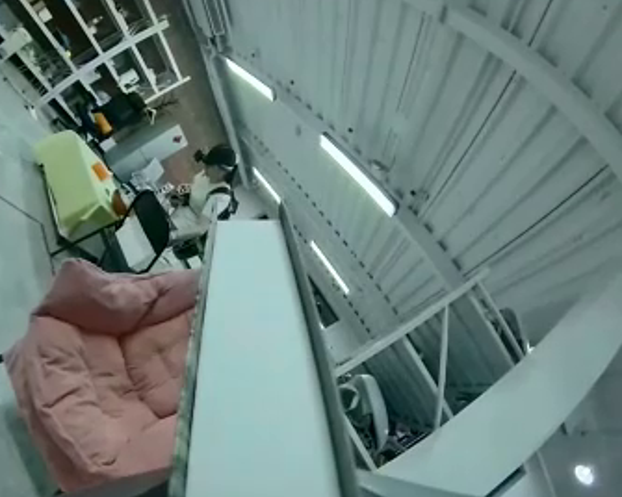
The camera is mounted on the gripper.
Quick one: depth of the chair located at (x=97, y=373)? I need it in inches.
24.6
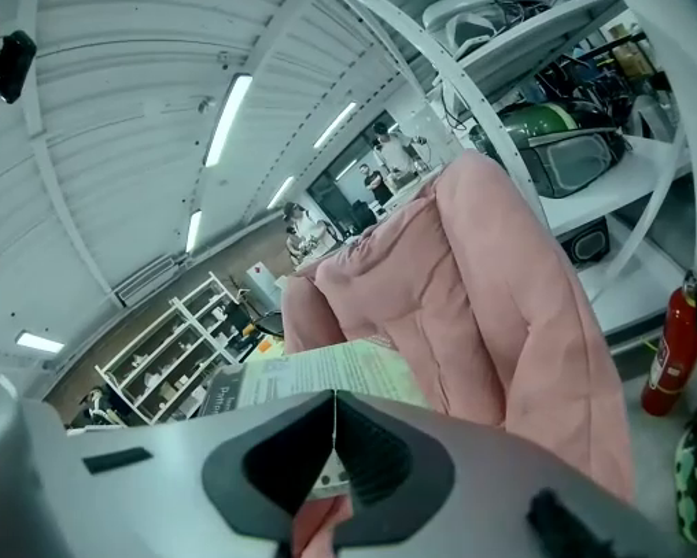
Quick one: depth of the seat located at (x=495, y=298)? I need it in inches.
11.3
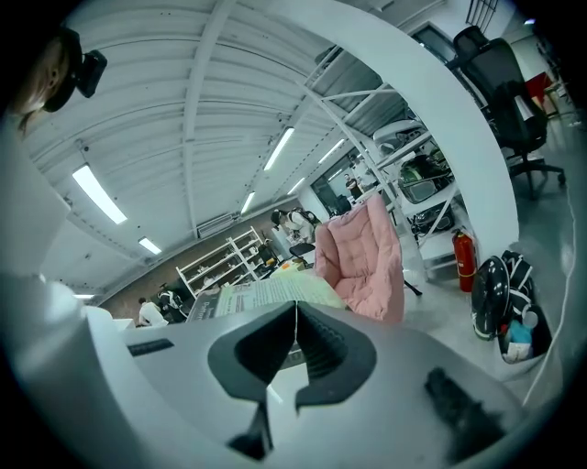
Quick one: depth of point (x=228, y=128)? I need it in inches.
73.8
